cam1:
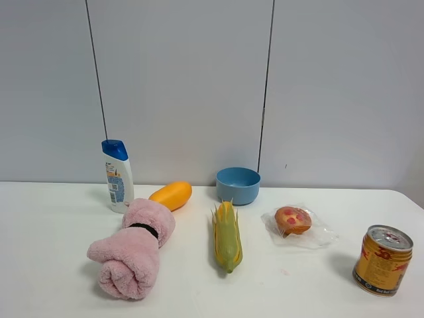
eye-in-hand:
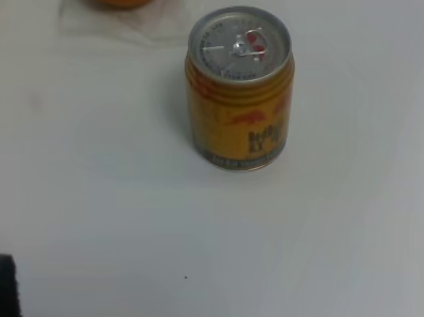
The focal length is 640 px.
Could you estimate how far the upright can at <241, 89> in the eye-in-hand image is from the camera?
roughly 35.9 centimeters
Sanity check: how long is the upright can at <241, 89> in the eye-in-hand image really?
roughly 10.4 centimeters
